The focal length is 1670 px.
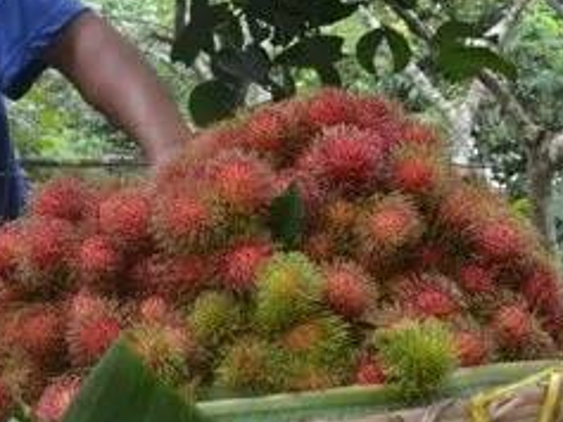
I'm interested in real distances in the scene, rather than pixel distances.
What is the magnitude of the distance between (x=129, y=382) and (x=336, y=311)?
160mm

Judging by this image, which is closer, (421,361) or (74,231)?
(421,361)

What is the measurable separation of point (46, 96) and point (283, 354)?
15.5ft

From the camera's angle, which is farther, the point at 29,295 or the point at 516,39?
the point at 516,39

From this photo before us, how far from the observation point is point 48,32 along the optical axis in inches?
66.5

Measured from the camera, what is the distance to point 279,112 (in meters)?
1.29

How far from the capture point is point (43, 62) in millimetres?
1709

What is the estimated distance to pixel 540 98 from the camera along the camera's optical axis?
22.7ft

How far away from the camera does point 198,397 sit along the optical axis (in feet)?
3.67

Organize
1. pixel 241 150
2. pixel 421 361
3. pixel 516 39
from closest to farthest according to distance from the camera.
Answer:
pixel 421 361, pixel 241 150, pixel 516 39

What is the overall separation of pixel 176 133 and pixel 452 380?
1.97 feet

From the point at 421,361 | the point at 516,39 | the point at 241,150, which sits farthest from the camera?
the point at 516,39

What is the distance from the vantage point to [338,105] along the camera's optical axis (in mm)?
1282

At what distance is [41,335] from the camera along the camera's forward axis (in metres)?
1.20

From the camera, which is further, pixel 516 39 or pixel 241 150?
pixel 516 39

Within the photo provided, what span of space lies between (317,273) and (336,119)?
0.60 ft

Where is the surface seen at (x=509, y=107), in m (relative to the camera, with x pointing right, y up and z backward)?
(0.39, 0.18, -2.90)

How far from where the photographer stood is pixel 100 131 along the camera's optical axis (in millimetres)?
5910

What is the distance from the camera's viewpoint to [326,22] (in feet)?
6.73

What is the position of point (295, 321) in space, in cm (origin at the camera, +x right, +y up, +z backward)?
(1, -7, -112)

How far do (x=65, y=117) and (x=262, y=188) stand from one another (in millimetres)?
4739

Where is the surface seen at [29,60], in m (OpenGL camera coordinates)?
(-0.26, 0.15, -1.69)

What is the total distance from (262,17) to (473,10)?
3.57 meters
